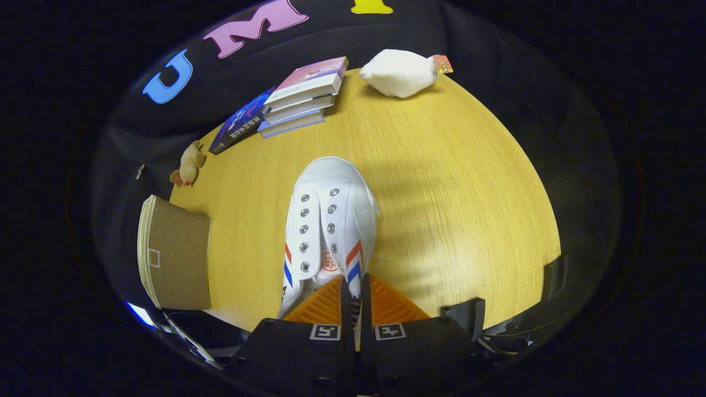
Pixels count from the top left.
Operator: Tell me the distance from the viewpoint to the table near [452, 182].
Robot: 23.0 cm.
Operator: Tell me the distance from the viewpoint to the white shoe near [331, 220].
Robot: 14.4 cm.
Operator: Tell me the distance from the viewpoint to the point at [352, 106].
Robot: 35.6 cm.
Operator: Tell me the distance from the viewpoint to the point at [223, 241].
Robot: 30.5 cm.
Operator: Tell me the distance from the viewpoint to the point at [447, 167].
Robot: 24.1 cm.
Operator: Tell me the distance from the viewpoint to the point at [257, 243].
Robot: 27.7 cm.
